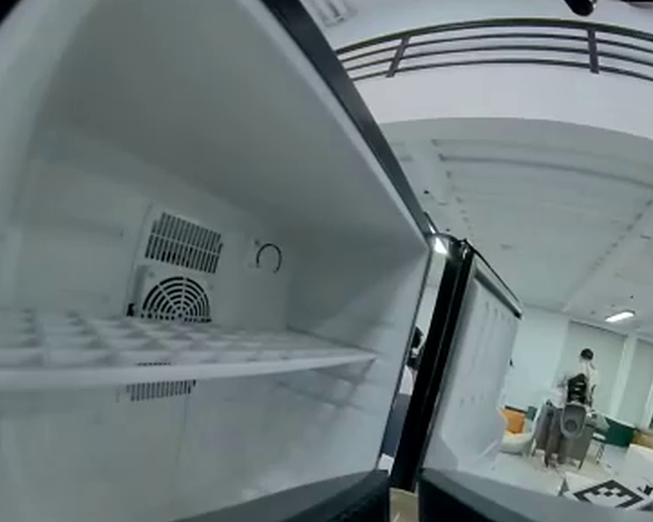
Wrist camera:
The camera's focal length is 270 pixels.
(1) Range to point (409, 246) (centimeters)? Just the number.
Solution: 33.6
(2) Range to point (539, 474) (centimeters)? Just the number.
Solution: 201.0
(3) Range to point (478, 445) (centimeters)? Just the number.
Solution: 39.7
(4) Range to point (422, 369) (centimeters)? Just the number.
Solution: 30.7
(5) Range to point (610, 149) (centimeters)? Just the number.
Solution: 103.6
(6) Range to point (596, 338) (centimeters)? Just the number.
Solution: 392.3
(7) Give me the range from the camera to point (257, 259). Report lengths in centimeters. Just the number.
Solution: 39.0
